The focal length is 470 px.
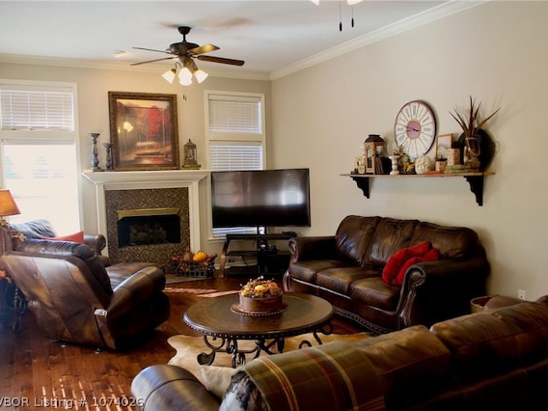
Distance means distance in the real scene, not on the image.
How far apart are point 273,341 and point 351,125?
3.08 metres

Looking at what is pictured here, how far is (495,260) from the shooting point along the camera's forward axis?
13.4ft

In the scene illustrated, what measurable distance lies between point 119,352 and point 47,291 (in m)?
0.76

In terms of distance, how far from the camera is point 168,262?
6859mm

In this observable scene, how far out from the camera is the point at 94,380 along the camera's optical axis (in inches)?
134

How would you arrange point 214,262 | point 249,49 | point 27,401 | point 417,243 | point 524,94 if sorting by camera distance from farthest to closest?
point 214,262 > point 249,49 > point 417,243 > point 524,94 > point 27,401

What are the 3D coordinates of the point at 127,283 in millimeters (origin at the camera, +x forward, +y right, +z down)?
(3975, -1228, 653)

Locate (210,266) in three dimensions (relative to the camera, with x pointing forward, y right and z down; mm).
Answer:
(6635, -888, 861)

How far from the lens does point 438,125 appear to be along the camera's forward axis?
15.0ft

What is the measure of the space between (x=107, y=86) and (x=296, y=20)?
302cm

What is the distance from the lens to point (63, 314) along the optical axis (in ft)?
12.9

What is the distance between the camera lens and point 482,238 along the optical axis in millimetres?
4173

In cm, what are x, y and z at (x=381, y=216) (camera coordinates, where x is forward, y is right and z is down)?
(533, 122, 13)

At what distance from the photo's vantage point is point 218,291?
5.84m

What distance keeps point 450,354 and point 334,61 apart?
507 centimetres

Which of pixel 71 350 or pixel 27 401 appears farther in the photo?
pixel 71 350

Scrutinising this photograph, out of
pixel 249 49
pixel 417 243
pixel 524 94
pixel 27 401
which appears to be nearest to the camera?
pixel 27 401

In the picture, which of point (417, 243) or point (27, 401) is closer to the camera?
point (27, 401)

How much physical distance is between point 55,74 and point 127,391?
4.51 metres

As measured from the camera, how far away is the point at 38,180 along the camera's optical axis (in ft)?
19.9

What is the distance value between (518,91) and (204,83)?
4481 mm

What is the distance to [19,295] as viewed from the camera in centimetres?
456

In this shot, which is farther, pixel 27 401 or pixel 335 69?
pixel 335 69
